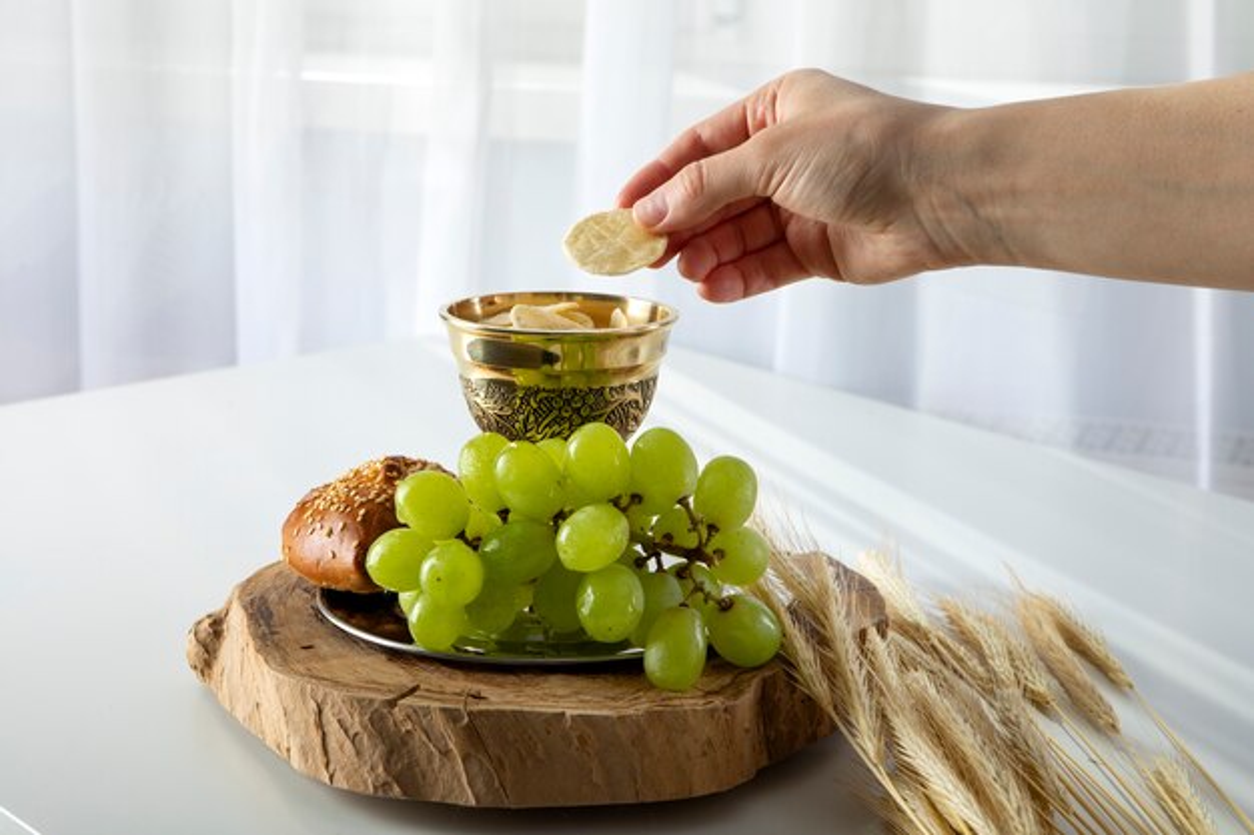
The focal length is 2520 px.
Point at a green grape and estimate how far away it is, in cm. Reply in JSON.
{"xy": [676, 649], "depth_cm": 96.1}
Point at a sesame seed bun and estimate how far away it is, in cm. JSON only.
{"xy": [347, 523], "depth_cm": 103.8}
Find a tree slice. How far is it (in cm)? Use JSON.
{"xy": [481, 713], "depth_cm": 93.7}
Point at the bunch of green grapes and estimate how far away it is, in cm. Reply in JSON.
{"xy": [583, 547], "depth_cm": 96.7}
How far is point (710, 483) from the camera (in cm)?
101.0
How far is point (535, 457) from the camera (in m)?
0.99
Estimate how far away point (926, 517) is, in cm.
133.5
